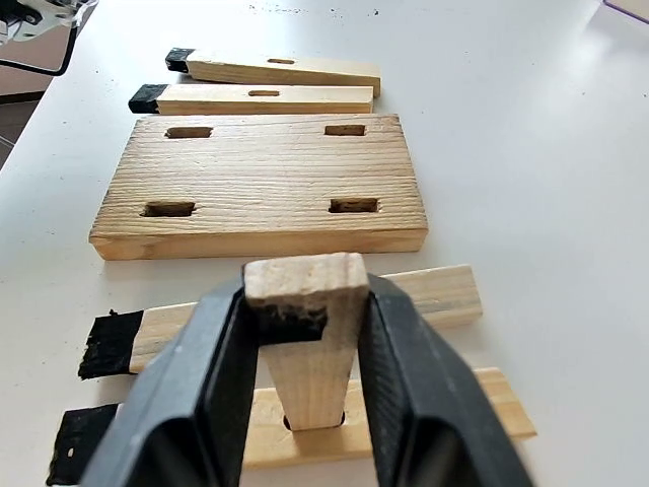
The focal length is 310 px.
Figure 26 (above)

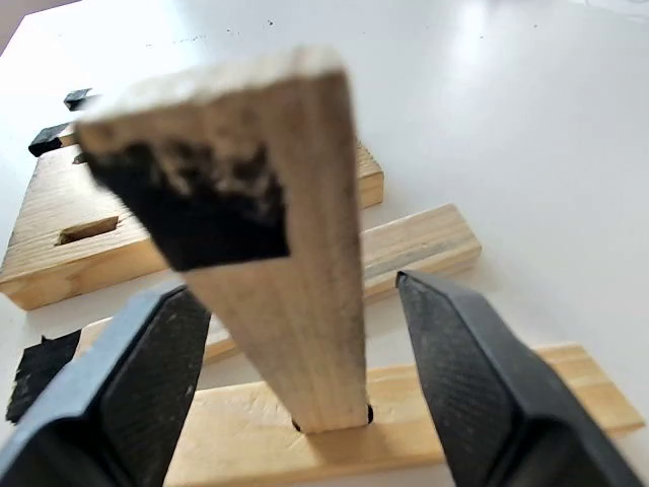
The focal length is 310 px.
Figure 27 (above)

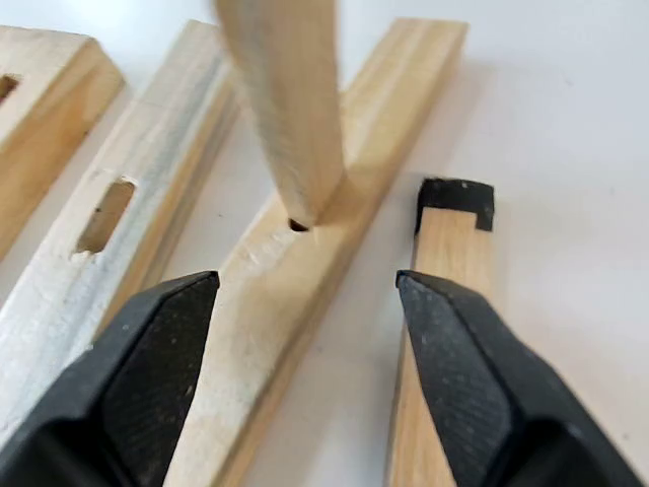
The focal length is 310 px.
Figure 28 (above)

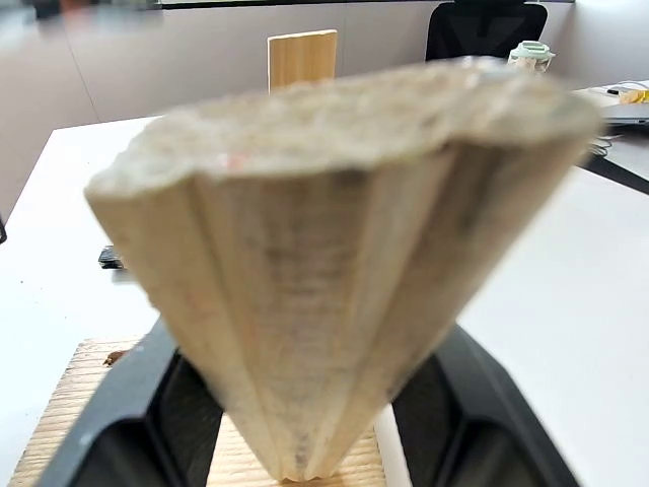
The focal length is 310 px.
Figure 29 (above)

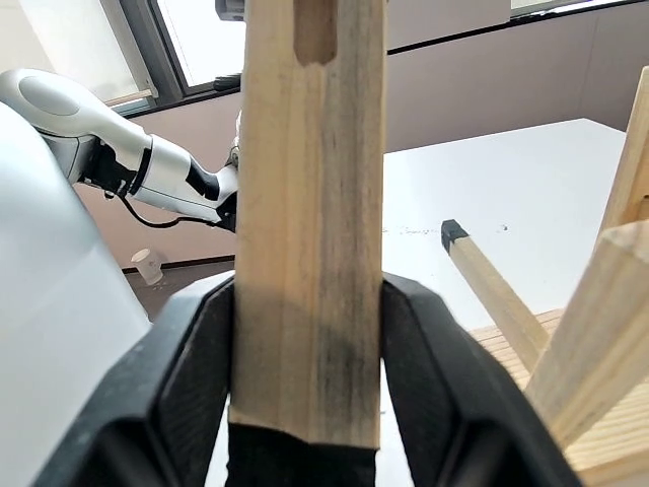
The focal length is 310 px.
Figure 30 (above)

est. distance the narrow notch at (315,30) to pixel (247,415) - 0.113 meters
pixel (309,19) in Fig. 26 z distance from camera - 0.431 meters
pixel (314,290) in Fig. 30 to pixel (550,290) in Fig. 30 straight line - 0.390 meters
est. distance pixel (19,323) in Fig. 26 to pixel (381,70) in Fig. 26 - 0.413 meters
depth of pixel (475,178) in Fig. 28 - 0.137 meters
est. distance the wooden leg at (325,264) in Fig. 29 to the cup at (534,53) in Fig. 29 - 0.925 meters
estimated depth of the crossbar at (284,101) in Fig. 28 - 0.071 meters
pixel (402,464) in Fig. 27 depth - 0.112 meters
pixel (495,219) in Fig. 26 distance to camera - 0.249 meters
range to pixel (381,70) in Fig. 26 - 0.363 meters
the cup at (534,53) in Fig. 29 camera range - 0.681 meters
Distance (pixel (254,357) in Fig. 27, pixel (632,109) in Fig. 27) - 0.358 meters
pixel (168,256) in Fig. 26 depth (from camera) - 0.220 meters
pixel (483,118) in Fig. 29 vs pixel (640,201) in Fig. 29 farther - pixel (640,201) in Fig. 29
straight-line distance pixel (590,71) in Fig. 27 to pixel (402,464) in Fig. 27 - 0.384 meters
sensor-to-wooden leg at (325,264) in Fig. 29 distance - 0.045 meters
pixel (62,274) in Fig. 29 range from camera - 0.359 meters
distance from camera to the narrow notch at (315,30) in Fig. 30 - 0.093 meters
